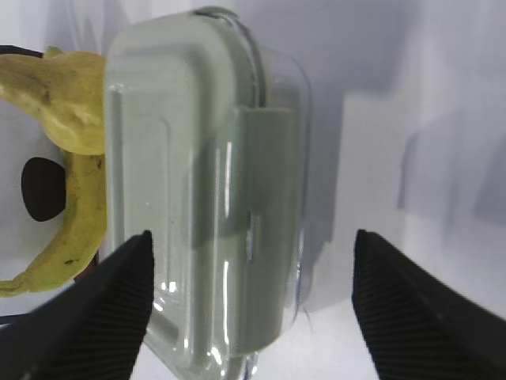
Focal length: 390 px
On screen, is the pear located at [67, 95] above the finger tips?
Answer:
yes
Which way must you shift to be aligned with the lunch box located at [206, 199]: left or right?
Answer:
left
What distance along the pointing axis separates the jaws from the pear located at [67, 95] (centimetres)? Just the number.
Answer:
14.8
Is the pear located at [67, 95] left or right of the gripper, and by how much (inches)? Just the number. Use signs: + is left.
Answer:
4.4
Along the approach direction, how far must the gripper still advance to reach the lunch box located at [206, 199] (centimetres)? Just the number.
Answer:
1.7
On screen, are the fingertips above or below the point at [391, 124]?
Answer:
below
